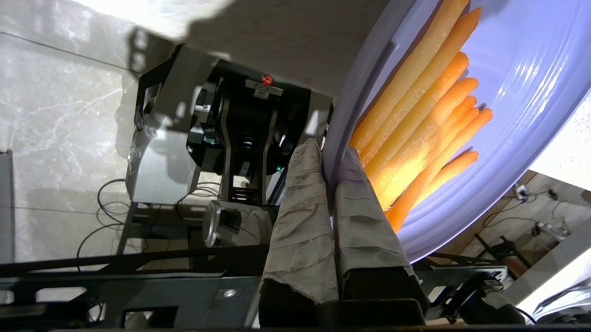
Operator: what is distance of the surface at column 478, row 154 to the camera
Robot: approximately 7.8 inches
Operator: what is distance of the surface at column 324, row 68 to the camera
Robot: approximately 7.5 inches
Operator: Identify the one closer to the camera: the surface at column 143, row 219 or the surface at column 476, row 198.
Robot: the surface at column 476, row 198
Operator: What's the depth of the surface at column 522, row 103 in this frame?
Robot: approximately 7.4 inches
Operator: From the camera, how far is the surface at column 402, row 90?
Robot: approximately 5.1 inches
